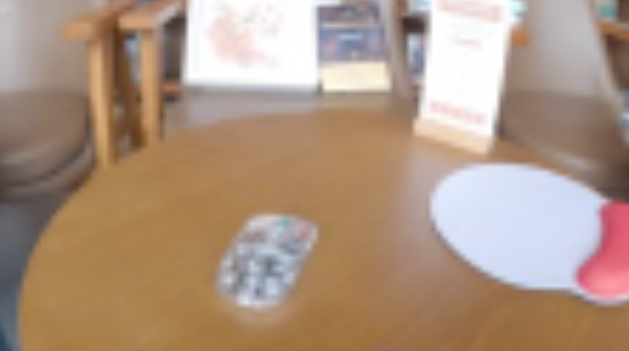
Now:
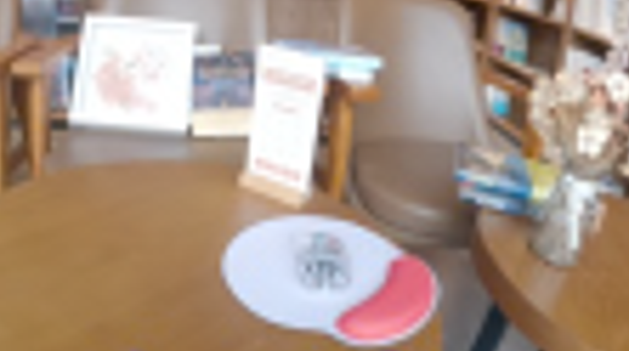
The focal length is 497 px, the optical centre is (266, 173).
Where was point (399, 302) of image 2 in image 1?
[627, 253]
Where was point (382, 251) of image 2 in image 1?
[589, 200]
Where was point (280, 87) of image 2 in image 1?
[458, 17]
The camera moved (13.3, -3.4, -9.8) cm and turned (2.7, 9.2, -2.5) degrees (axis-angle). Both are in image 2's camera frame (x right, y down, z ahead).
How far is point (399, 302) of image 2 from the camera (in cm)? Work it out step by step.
Same point in image 1: (627, 253)
Lens distortion: too large to triangulate
Depth: about 51.9 cm
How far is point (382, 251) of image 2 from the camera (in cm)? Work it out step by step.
Same point in image 1: (589, 200)
Lens distortion: too large to triangulate
Depth: about 63.1 cm
